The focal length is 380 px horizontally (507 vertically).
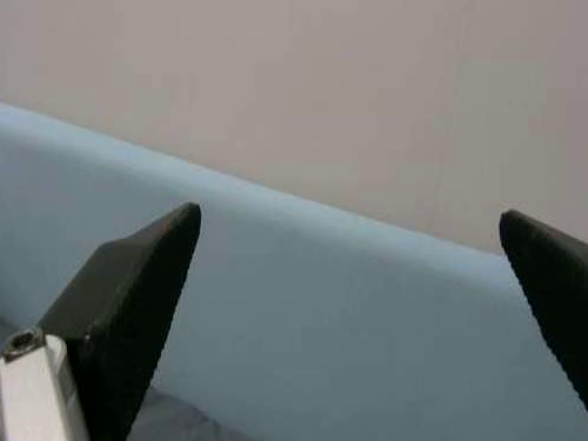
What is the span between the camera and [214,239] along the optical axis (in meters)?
0.798

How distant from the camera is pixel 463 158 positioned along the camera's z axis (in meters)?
0.780

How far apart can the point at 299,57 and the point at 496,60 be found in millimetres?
414

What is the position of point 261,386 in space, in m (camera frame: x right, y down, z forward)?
(-0.066, 0.257, 0.791)

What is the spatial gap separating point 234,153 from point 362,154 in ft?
1.000

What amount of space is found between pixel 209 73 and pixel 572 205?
819mm

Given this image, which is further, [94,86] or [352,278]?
[94,86]

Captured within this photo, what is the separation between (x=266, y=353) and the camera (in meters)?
0.783

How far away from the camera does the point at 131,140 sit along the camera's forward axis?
99.0 centimetres

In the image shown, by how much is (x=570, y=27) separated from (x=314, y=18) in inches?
20.18

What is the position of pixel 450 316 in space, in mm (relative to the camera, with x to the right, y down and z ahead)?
(288, 133, 680)

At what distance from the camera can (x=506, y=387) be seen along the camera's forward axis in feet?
2.171

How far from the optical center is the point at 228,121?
914 millimetres

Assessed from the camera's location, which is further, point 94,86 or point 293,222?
point 94,86

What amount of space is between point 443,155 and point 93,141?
2.583 ft

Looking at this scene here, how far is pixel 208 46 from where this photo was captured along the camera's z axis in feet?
2.975

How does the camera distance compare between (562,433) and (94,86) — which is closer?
(562,433)

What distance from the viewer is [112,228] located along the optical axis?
86.6 cm

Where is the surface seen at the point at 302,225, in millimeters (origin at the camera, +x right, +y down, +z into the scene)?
(18, 7, 753)

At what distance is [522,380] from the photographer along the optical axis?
2.144ft

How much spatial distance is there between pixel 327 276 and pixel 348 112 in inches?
11.19
